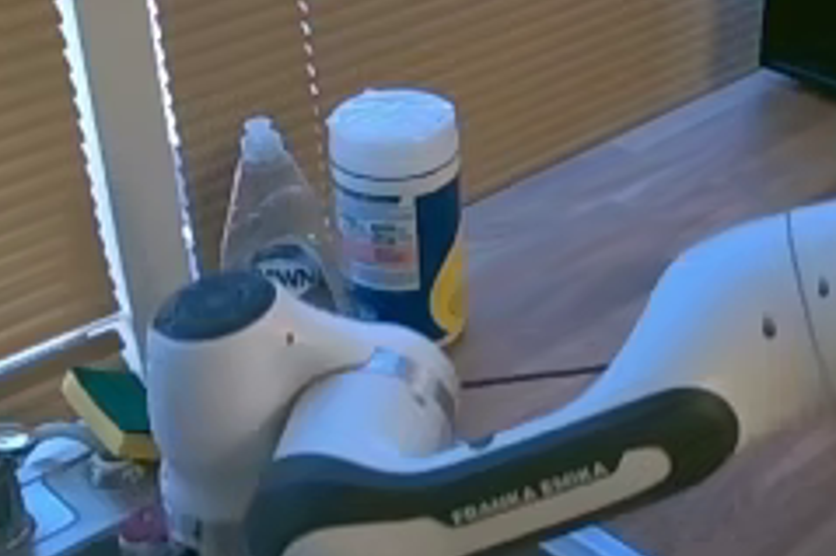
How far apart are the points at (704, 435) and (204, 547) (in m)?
0.322
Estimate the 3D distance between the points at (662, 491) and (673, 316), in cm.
9.0
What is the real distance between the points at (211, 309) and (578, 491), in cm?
23.3
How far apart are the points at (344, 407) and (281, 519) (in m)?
0.076
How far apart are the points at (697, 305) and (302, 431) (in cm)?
22.4
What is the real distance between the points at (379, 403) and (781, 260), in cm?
23.1
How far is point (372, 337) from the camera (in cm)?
81.5
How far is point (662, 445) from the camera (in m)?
0.703
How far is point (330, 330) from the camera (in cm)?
80.3
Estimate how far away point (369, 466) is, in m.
0.729
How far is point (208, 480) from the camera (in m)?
0.813
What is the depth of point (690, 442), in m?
0.705
